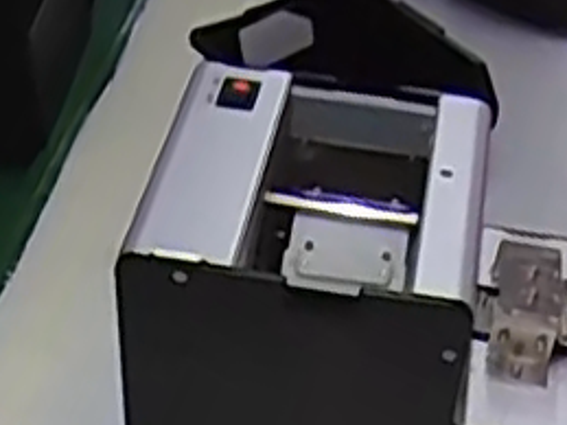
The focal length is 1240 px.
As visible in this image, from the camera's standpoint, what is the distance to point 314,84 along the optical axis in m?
0.517

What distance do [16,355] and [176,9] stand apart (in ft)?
0.970

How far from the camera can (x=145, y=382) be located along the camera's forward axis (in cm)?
46.6

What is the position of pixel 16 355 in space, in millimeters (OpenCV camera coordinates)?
(-123, 66, 577)

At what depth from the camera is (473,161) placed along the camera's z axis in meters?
0.476

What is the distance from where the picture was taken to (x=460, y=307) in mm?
416

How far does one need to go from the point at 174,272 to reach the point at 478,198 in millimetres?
118

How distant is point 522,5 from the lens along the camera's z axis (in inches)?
32.33

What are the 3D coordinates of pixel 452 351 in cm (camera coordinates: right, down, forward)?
(5.9, 4.8, 42.8)

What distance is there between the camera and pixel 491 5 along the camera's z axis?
83.9 cm

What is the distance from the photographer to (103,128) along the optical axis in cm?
69.5

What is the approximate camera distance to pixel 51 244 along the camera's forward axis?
2.062 feet

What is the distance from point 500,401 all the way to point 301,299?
10.0cm

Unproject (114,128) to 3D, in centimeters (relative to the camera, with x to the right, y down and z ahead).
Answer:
(-9.1, -4.5, 68.8)

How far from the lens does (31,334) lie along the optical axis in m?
0.587
